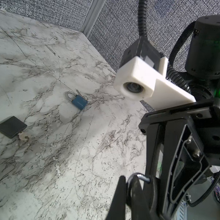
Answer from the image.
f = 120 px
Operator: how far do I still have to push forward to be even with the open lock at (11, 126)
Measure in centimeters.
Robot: Approx. 12.9 cm.
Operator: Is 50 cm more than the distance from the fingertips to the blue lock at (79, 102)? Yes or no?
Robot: Yes.
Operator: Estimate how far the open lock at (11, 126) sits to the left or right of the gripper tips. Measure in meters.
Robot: Left 0.209 m.
